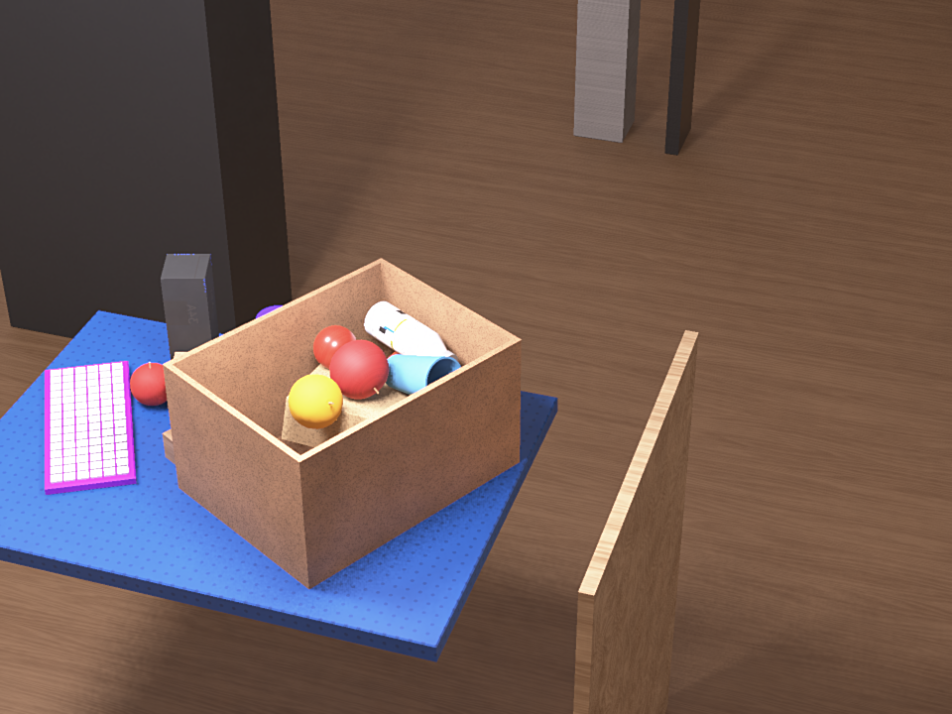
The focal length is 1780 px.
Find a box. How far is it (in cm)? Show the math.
Position in the image: (188, 301)
Edges: (164, 307), (214, 302)
Size in pixels = sqrt((214 - 164)^2 + (307 - 302)^2) = 50 px
Physical size ≈ 7.6 cm
Depth = focal length * physical size / size in pixels = 1780 * 7.6 / 50 = 270.6 cm
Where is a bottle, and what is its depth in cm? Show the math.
Position in the image: (404, 332)
Edges: (401, 354), (421, 323)
Size in pixels = sqrt((421 - 401)^2 + (354 - 323)^2) = 37 px
Physical size ≈ 5.4 cm
Depth = focal length * physical size / size in pixels = 1780 * 5.4 / 37 = 259.8 cm
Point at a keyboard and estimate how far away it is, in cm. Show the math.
Position in the image: (88, 428)
Edges: (45, 430), (132, 425)
Size in pixels = sqrt((132 - 45)^2 + (430 - 425)^2) = 87 px
Physical size ≈ 12.9 cm
Depth = focal length * physical size / size in pixels = 1780 * 12.9 / 87 = 263.9 cm
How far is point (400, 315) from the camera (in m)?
2.616
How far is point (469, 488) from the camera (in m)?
2.564
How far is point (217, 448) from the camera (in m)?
2.433
